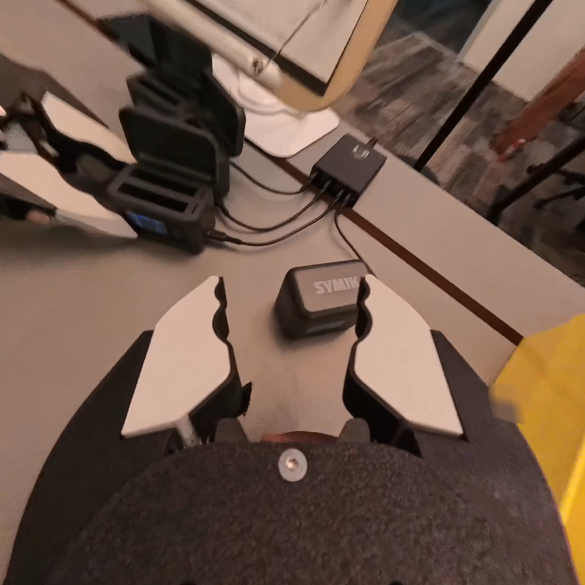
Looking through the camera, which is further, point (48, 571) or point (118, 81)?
point (118, 81)

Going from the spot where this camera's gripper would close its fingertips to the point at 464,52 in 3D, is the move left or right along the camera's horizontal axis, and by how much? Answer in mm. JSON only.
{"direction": "right", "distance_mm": 1823}

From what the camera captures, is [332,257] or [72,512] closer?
[72,512]

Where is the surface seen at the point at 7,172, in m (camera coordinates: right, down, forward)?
(-0.190, -0.080, 0.164)

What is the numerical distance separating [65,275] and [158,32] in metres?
0.266

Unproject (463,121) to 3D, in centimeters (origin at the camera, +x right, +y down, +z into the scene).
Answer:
(143.2, -143.0, 205.1)

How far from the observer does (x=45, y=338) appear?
18.7 centimetres

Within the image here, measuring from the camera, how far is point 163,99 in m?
0.268

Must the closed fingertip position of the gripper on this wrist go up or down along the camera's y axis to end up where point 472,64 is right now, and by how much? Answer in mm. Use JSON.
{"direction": "up", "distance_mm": 2439}

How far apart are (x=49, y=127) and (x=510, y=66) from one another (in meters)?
3.905

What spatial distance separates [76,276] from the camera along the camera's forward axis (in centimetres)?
21.2

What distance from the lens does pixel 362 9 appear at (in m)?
0.187

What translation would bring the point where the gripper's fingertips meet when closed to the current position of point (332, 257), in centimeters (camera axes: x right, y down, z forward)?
(4.6, -3.2, 13.8)

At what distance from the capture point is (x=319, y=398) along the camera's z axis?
213mm

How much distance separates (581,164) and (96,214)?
351.7cm

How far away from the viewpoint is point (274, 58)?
0.728ft

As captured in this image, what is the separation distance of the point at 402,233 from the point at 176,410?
1.090 feet

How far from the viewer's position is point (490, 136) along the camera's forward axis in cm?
203.7

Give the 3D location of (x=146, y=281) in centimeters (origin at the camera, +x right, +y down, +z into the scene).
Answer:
(-13.3, -1.0, 22.3)

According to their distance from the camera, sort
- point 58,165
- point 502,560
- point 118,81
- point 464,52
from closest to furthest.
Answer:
point 502,560 < point 58,165 < point 118,81 < point 464,52

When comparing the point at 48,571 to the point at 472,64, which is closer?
the point at 48,571

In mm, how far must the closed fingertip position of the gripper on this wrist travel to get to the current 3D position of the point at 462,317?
246

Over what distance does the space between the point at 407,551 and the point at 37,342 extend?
0.256 metres

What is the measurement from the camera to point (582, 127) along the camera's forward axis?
2627 millimetres

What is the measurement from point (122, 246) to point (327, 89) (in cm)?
23.6

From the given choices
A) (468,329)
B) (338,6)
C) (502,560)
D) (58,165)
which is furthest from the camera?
(468,329)

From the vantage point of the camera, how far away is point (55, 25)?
13.84 inches
